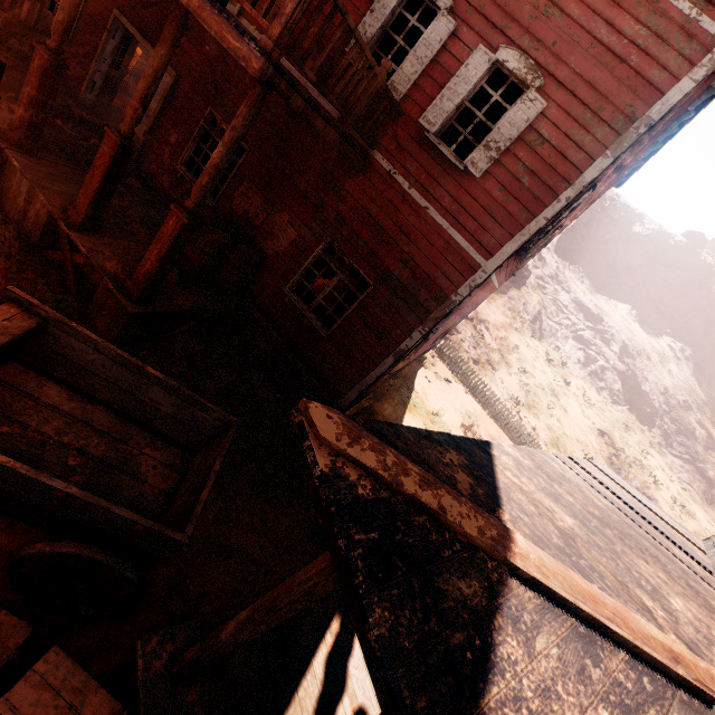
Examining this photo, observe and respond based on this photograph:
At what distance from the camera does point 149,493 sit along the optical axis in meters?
3.84

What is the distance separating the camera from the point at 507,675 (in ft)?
4.73

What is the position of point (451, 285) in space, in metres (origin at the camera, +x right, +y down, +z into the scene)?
(1.71, -1.31, 6.49)

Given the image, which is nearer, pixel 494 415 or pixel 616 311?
pixel 494 415

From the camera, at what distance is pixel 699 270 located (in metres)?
52.9

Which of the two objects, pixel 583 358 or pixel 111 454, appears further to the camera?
pixel 583 358

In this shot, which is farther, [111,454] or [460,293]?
[460,293]

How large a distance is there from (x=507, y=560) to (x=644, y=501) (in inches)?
321

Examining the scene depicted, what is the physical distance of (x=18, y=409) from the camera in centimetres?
353

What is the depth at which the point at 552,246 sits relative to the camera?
47.9m

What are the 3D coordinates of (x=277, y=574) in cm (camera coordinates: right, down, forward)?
(-118, 321, 528)

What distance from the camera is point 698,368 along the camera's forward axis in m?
46.8

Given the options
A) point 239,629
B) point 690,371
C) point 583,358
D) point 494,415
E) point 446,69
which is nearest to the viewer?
point 239,629

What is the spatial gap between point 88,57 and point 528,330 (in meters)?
34.8

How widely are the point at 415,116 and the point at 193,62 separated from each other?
528 centimetres

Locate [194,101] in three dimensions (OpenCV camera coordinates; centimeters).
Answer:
(-359, -566, 789)

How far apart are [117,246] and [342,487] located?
262 inches

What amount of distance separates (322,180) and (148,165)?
15.7 ft

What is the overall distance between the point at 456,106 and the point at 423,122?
558mm

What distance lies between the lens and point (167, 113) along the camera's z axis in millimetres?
8203

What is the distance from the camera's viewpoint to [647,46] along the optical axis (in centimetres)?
502

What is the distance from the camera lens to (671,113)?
6.36 m

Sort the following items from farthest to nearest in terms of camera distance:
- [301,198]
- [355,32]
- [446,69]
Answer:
[301,198]
[446,69]
[355,32]
